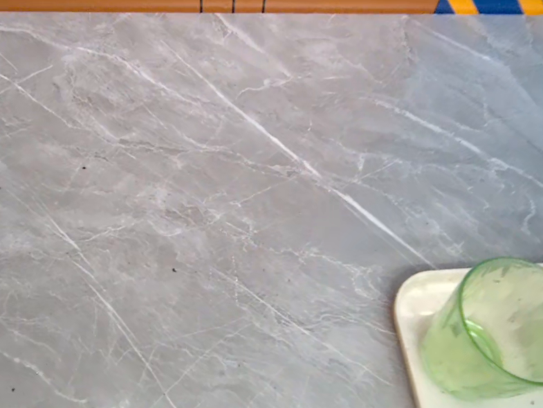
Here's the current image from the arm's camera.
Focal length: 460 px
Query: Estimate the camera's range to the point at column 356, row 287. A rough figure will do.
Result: 0.37 meters or so.
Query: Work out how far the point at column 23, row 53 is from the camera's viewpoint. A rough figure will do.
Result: 0.47 meters.
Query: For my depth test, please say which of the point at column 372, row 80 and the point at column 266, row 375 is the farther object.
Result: The point at column 372, row 80 is more distant.
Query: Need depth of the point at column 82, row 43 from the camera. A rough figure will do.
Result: About 0.49 meters from the camera.
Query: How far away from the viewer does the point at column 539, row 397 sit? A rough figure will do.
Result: The camera is 0.34 meters from the point at column 539, row 397.
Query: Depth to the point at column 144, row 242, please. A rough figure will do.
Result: 0.37 meters or so.
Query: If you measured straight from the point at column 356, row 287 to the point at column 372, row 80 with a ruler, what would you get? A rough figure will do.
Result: Approximately 0.22 meters.
